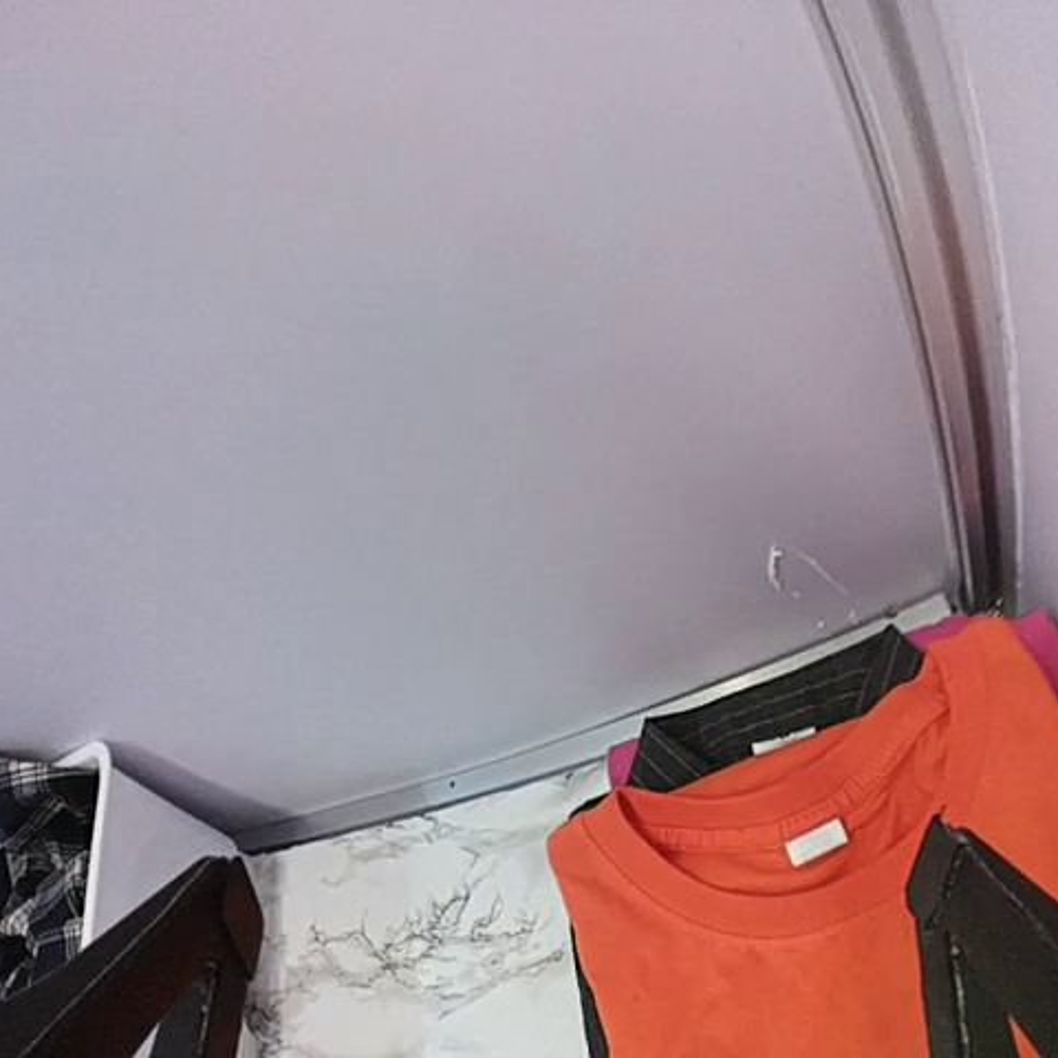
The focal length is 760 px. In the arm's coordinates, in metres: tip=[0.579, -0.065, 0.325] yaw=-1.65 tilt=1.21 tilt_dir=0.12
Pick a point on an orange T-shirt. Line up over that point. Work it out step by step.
Orange T-shirt: pixel (823, 907)
Where the gripper would land: (843, 986)
Offset right in the picture ≈ -0.005 m
Offset up in the picture ≈ 0.037 m
Picture right, in the arm's axes = (cos(yaw), sin(yaw)) = (cos(-1.65), sin(-1.65)) = (-0.079, -0.997)
Picture up, in the arm's axes = (-sin(yaw), cos(yaw)) = (0.997, -0.079)
Move = offset right · picture right + offset up · picture up = -0.005 · (-0.079, -0.997) + 0.037 · (0.997, -0.079) = (0.037, 0.002) m
Goal = tip + move = (0.579, -0.065) + (0.037, 0.002) = (0.616, -0.063) m
Distance to move = √(0.037² + 0.002²) = 0.037 m
Lined up before the move (within 0.02 m)? 0.037 ≥ 0.02, so no
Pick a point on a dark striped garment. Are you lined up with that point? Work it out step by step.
Dark striped garment: pixel (754, 717)
Where the gripper would land: (843, 986)
Offset right in the picture ≈ -0.029 m
Offset up in the picture ≈ 0.145 m
Picture right, in the arm's axes = (cos(yaw), sin(yaw)) = (cos(-1.65), sin(-1.65)) = (-0.079, -0.997)
Picture up, in the arm's axes = (-sin(yaw), cos(yaw)) = (0.997, -0.079)
Move = offset right · picture right + offset up · picture up = -0.029 · (-0.079, -0.997) + 0.145 · (0.997, -0.079) = (0.147, 0.017) m
Goal = tip + move = (0.579, -0.065) + (0.147, 0.017) = (0.726, -0.048) m
Distance to move = √(0.147² + 0.017²) = 0.148 m
Lined up (within 0.02 m)? 0.148 ≥ 0.02, so no
